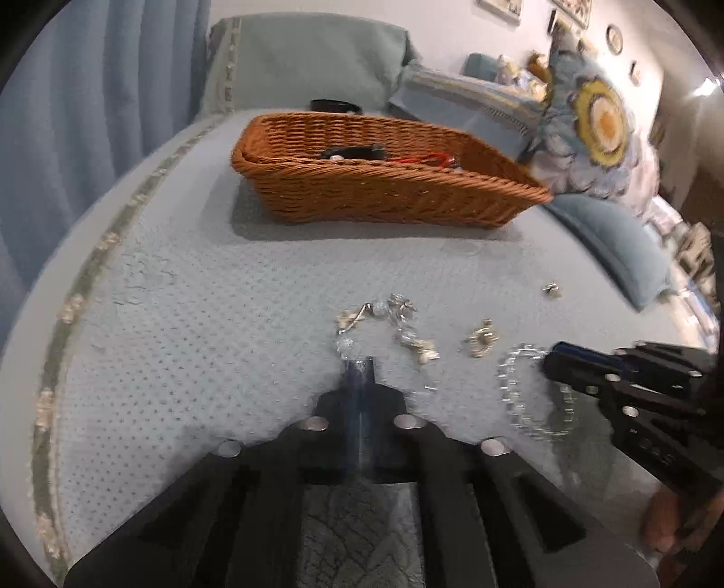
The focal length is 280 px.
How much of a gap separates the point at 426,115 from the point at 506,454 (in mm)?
920

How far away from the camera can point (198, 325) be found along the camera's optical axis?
0.135 metres

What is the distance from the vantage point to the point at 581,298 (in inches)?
8.23

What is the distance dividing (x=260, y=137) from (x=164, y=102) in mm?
652

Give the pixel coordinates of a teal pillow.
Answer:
[312,59]

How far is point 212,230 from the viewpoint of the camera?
0.196 metres

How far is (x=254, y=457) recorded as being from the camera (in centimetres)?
6.3

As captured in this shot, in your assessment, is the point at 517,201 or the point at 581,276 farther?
the point at 581,276

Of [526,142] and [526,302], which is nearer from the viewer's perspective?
[526,302]

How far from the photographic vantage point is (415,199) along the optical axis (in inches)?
8.17

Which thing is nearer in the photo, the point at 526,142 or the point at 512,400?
the point at 512,400

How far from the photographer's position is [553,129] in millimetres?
329

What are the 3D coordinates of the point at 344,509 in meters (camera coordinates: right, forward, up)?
(-0.007, 0.087, -0.083)

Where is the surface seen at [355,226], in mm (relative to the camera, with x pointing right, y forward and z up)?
(-5, 219, 58)

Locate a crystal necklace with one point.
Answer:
[398,326]

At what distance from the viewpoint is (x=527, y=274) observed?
21.3 centimetres

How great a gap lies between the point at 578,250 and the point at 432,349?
334 mm

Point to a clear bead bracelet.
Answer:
[521, 389]

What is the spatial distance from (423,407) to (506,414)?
1.86 inches

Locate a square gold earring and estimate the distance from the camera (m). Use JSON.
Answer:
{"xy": [482, 339], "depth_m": 0.155}

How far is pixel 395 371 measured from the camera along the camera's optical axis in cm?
13.5

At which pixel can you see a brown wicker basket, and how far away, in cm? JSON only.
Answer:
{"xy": [371, 190], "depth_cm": 18.8}
